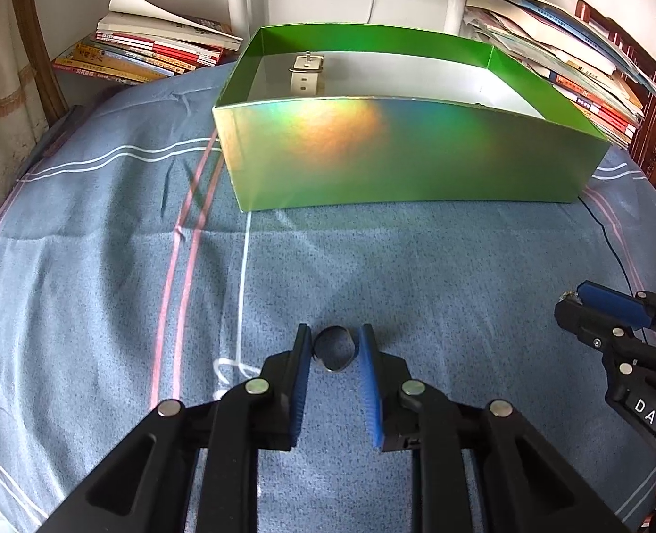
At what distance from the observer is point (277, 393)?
0.078 m

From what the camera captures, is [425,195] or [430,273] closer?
[430,273]

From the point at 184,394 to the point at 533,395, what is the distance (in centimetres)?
17.3

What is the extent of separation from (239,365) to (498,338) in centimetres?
13.1

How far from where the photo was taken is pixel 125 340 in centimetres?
12.6

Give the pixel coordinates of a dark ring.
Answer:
(336, 349)

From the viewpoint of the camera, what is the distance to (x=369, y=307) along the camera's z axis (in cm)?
14.1

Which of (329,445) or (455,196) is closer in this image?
(329,445)

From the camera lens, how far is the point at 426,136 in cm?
13.3

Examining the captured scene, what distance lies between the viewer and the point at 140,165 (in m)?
0.202

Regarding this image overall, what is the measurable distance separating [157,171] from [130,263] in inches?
3.53

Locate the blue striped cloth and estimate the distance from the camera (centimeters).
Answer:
(97, 266), 14.8 centimeters

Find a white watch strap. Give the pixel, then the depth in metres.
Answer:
(305,73), 0.174 metres

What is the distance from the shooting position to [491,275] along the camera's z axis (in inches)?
5.92

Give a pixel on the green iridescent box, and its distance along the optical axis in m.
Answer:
(409, 162), 0.149 m

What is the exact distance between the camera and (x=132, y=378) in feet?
0.378

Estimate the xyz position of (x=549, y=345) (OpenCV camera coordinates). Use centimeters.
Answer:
(12.6, 4.6, 12.5)

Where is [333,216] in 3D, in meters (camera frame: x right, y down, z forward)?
(0.003, -0.030, 0.172)

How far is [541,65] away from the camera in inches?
8.71

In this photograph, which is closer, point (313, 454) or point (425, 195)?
point (313, 454)

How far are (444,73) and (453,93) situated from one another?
3.0 centimetres
